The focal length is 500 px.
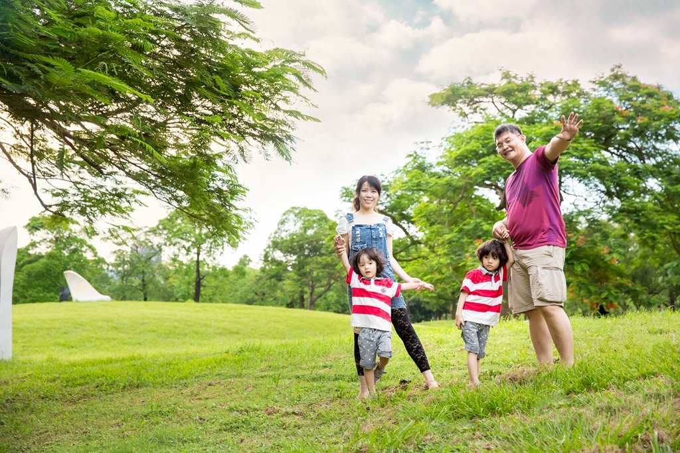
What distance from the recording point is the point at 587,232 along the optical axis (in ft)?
44.3

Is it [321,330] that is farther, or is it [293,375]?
[321,330]

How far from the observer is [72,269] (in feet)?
113

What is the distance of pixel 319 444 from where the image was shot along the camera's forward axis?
3314 mm

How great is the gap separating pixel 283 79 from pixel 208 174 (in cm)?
146

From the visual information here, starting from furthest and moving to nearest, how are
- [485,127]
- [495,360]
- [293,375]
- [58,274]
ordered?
[58,274] > [485,127] > [293,375] > [495,360]

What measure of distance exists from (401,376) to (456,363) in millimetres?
759

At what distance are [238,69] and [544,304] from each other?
4.12 metres

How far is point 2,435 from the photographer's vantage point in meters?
5.38

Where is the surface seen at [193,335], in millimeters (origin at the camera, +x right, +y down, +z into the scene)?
(-4928, 3688, 16812)

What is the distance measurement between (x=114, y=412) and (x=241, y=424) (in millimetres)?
2428

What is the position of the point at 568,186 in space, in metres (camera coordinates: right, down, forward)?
(6.41, -1.14, 14.04)

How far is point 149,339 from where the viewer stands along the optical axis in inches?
623

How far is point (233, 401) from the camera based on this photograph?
5.29 metres

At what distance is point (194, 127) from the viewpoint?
5613 mm

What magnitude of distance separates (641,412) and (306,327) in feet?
59.0

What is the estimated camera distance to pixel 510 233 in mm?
3859

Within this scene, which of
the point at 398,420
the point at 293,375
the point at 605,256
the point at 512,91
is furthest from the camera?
the point at 512,91

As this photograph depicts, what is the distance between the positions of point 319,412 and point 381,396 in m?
0.62

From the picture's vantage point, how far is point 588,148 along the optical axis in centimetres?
1272

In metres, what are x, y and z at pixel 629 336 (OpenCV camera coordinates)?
(3.03, 1.15, 5.23)

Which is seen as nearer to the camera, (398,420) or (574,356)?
(398,420)

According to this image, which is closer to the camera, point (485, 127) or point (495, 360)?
point (495, 360)
